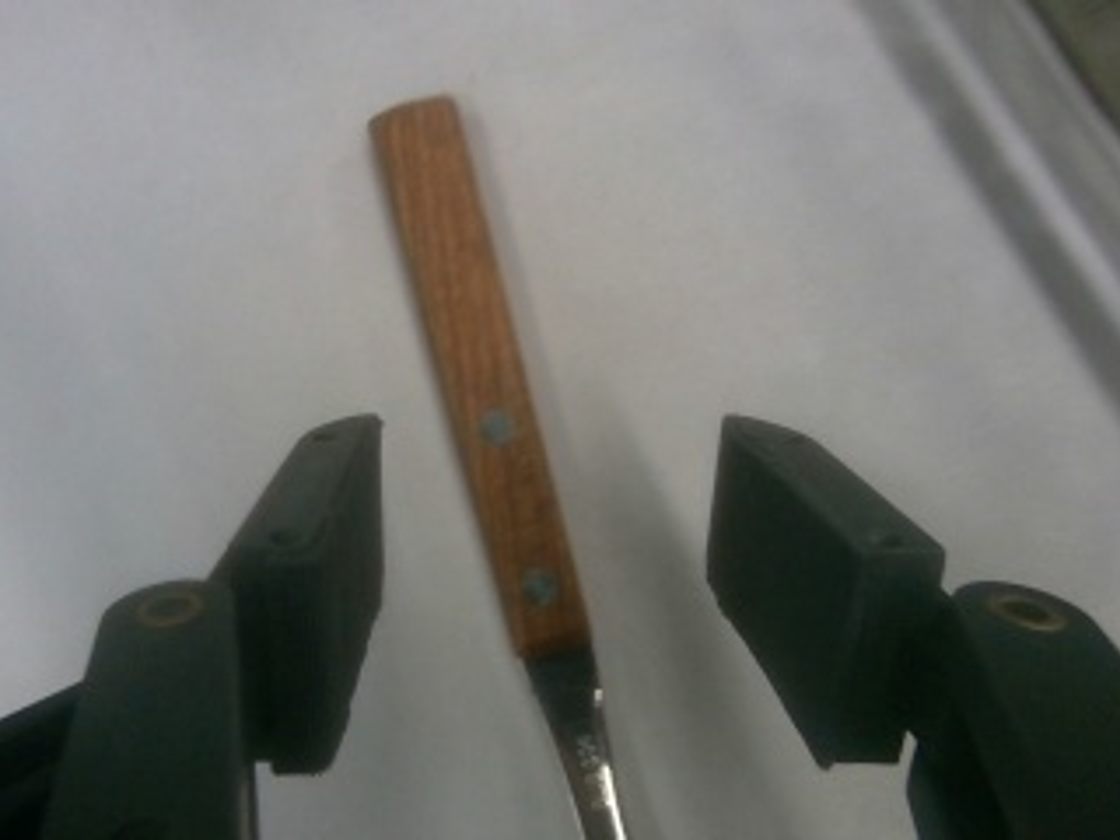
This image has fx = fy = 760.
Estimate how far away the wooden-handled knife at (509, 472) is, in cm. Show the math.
Actual size ≈ 1.4 cm
Edges: (466, 484), (547, 462)
Apparent size = √((547 - 466)² + (484 - 462)²) = 84 px
Distance = focal length × actual size / apparent size = 760 × 1.4 / 84 = 12.7 cm
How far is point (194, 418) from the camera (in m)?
0.14
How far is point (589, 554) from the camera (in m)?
0.13
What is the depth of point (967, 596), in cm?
6.8
